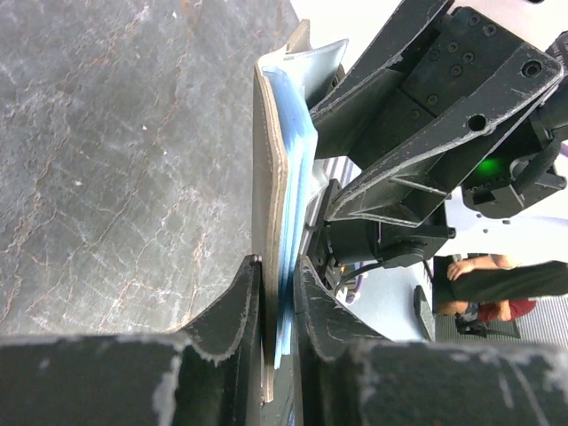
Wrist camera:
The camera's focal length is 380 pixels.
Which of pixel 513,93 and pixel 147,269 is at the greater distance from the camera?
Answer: pixel 147,269
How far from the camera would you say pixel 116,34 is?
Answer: 28cm
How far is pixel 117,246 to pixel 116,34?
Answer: 15cm
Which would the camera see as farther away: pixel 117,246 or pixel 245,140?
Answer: pixel 245,140
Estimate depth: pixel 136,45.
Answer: 29cm
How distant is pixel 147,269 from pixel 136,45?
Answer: 17cm
